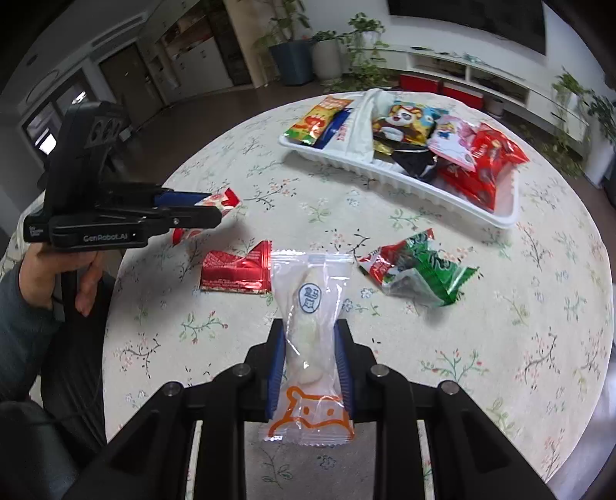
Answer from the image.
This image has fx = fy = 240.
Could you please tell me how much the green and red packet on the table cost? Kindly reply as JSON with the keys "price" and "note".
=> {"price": null, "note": "The price can't be told from the photo."}
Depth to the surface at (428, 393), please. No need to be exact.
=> 64 millimeters
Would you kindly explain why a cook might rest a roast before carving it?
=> Resting lets the juices settle back through the meat, so it stays moist when carved.
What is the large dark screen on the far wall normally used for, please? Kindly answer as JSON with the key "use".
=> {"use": "watching programmes and films"}
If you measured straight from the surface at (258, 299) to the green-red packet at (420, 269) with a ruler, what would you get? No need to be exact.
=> 117 millimeters
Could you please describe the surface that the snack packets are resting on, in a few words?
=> A table with a floral-patterned cover
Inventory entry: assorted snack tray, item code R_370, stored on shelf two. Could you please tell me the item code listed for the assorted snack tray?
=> R_370
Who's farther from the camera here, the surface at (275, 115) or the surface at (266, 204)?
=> the surface at (275, 115)
